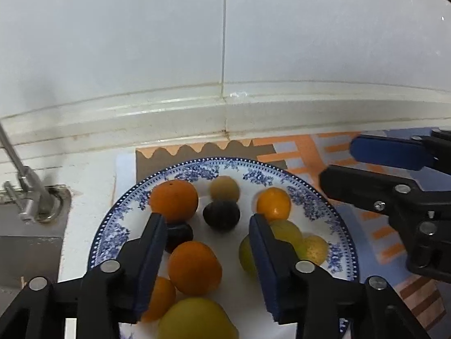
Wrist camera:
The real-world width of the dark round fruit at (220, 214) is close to 3.0 centimeters.
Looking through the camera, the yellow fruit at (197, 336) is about 11.1 centimeters away.
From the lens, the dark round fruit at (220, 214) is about 19.8 centimeters away.
